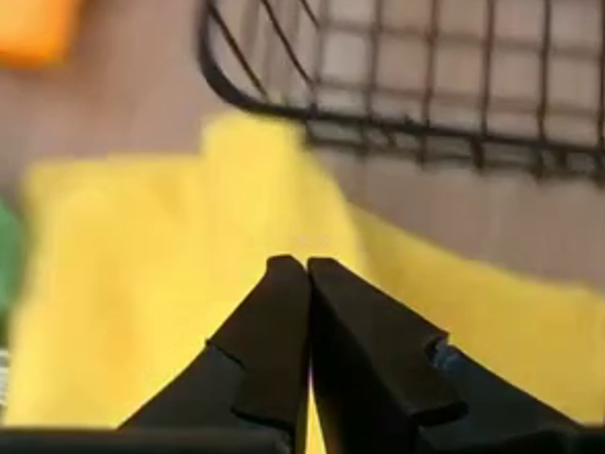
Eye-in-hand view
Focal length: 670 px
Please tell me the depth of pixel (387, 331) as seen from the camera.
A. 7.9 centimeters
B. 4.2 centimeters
A. 7.9 centimeters
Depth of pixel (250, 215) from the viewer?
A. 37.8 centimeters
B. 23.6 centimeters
B. 23.6 centimeters
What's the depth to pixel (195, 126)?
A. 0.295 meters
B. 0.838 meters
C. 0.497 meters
A. 0.295 meters
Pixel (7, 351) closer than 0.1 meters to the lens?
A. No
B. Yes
A. No
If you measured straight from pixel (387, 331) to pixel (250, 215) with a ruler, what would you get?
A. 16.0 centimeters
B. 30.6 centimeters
A. 16.0 centimeters
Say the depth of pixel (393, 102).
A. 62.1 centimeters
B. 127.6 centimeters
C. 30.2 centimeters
C. 30.2 centimeters
